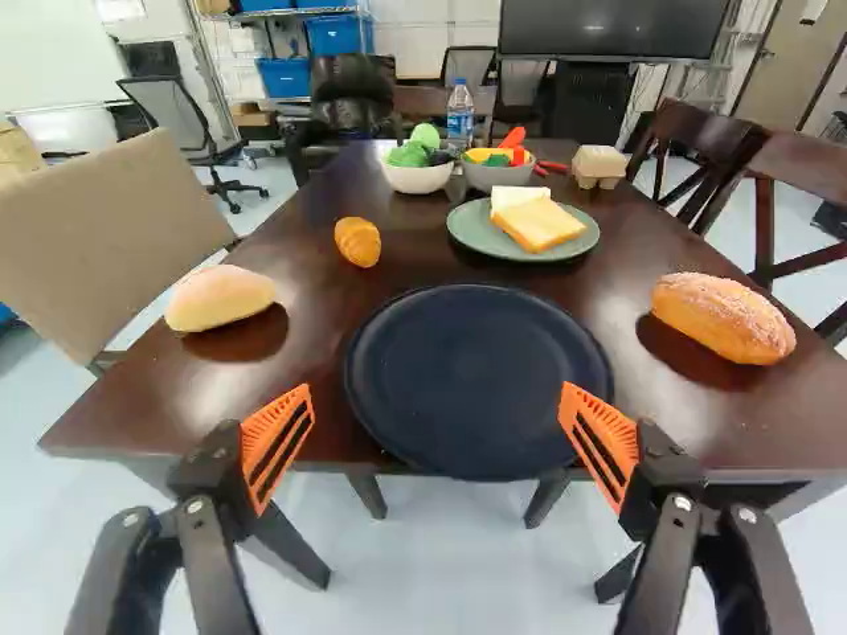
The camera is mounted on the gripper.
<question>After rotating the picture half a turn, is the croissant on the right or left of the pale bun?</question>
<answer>left</answer>
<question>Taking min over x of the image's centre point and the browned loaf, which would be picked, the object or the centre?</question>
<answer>the centre</answer>
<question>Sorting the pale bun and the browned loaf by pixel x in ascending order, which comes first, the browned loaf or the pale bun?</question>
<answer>the pale bun</answer>
